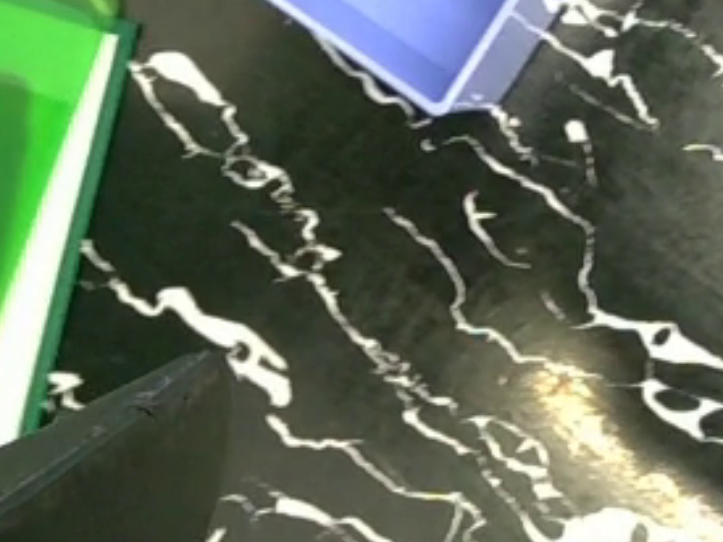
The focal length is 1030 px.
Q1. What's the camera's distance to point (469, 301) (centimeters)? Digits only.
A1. 31.1

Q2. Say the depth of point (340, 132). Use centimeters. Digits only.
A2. 31.7

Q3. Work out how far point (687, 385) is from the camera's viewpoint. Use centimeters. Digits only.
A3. 29.5

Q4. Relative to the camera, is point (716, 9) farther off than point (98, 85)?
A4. No.

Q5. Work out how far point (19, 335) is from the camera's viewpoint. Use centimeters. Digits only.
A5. 34.7

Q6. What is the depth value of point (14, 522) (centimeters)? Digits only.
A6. 9.5

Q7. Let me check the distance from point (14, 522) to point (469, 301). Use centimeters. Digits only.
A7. 22.5

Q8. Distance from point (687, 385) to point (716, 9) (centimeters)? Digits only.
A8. 11.1

